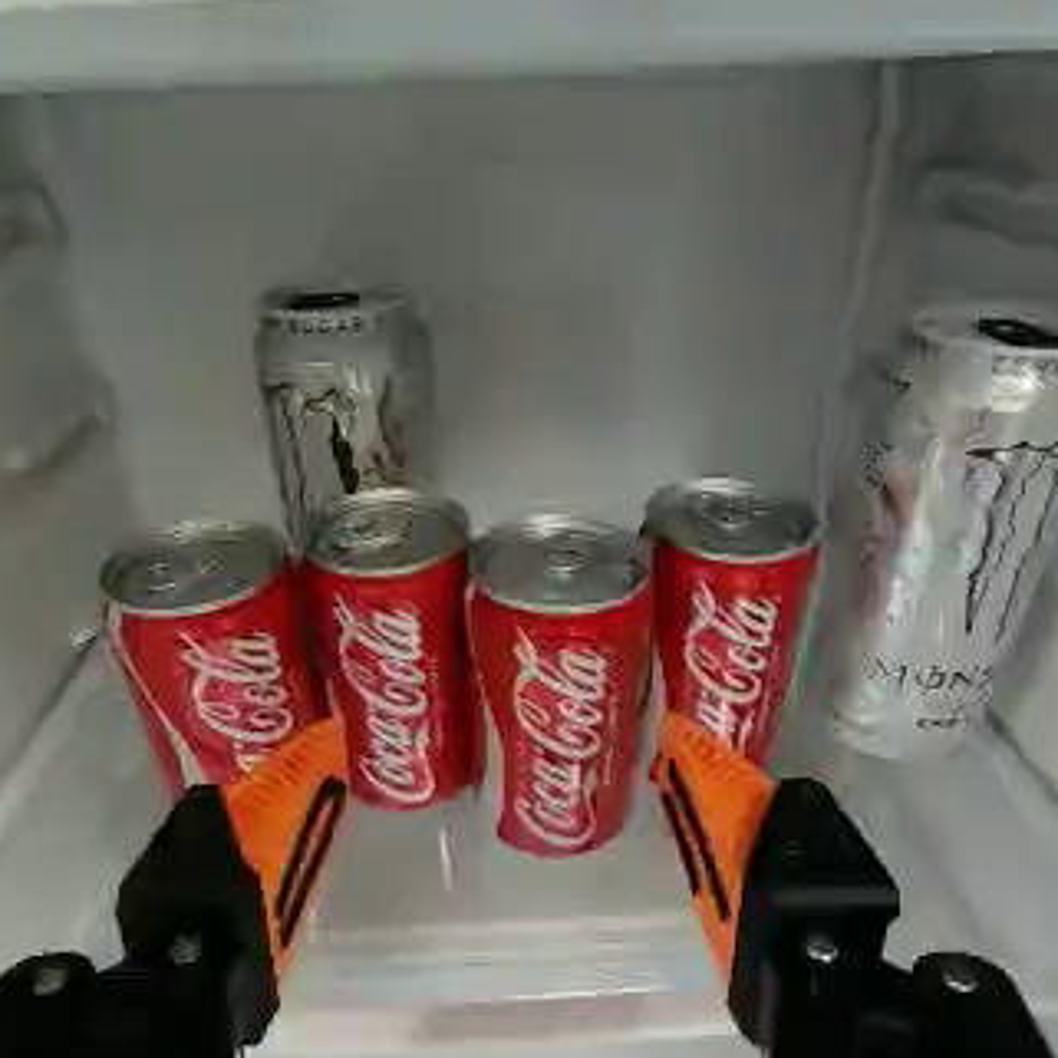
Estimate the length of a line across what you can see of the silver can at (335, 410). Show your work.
True size ≈ 6.0 cm
Endpoints: (267, 420), (427, 397)
Size in pixels = √((427 - 267)² + (420 - 397)²) = 162 px
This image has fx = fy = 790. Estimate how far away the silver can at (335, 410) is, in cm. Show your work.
Distance = focal length × true size / size in pixels = 790 × 6.0 / 162 = 29.3 cm
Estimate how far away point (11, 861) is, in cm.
29.1
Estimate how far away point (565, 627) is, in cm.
21.3
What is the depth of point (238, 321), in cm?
37.1
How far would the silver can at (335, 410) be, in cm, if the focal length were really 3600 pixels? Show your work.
Distance = focal length × true size / size in pixels = 3600 × 6.0 / 162 = 133.3 cm
